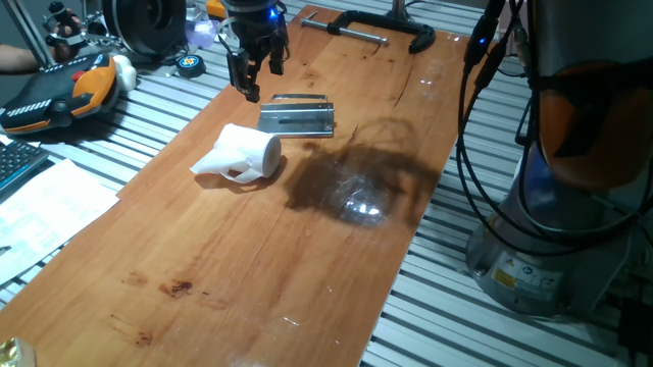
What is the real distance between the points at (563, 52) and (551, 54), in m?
0.01
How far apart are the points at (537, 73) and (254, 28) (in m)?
0.41
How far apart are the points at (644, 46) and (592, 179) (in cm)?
14.0
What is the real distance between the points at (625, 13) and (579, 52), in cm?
4.9
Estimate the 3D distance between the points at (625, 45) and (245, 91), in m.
0.54
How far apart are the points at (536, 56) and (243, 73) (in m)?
0.43
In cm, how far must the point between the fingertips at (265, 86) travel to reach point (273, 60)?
5.0
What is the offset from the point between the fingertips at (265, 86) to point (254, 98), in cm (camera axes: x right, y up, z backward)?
-1.4, -2.9, 3.9
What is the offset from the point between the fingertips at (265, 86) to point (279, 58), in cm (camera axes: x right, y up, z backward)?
2.4, 4.9, 0.2
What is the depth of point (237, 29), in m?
0.73
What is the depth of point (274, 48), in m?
0.80
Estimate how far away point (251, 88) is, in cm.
78.7
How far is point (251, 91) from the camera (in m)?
0.79
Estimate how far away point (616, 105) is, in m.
0.46
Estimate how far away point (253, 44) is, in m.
0.74
